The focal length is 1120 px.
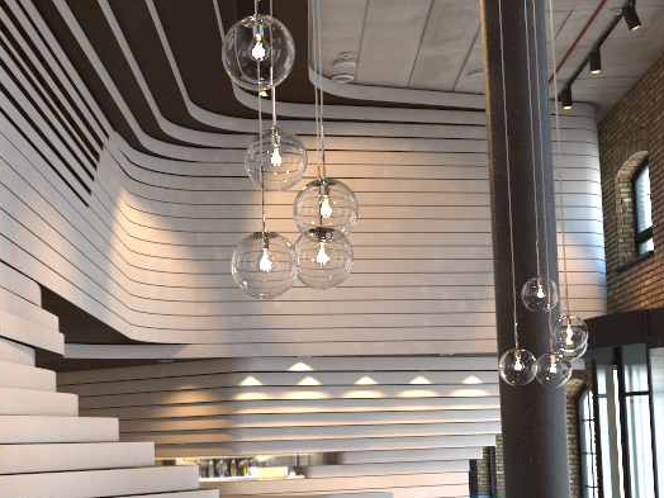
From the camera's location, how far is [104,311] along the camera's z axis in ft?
37.5

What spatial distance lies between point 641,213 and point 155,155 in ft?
22.4

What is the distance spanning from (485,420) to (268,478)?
3.35 meters

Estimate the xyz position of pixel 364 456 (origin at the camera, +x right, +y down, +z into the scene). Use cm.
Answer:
(46, 292, 1562)

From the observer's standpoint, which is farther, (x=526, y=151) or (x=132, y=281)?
(x=132, y=281)

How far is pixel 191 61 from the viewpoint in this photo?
12381 millimetres

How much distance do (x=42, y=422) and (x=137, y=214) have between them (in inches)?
273

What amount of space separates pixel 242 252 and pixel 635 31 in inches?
454

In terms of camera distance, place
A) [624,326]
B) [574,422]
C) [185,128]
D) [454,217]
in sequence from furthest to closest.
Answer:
[574,422], [454,217], [185,128], [624,326]

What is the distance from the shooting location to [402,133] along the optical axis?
1514 cm

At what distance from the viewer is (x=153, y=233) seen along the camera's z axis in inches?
548

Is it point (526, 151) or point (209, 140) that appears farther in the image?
point (209, 140)

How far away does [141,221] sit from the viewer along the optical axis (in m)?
13.7

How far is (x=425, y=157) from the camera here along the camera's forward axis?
50.0ft

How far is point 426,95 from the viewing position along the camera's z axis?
15032 millimetres

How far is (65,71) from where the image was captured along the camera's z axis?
1032cm

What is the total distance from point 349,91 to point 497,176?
7.95 metres

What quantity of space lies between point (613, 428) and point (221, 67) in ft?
20.5

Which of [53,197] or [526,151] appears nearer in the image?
[526,151]

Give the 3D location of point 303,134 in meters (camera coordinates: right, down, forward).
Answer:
(-0.38, -1.47, 14.82)

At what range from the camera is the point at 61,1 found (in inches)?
374

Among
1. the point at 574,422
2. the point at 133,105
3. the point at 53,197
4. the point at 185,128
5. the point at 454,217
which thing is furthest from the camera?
the point at 574,422

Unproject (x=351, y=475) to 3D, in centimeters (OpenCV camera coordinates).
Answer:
(28, 318, 1554)
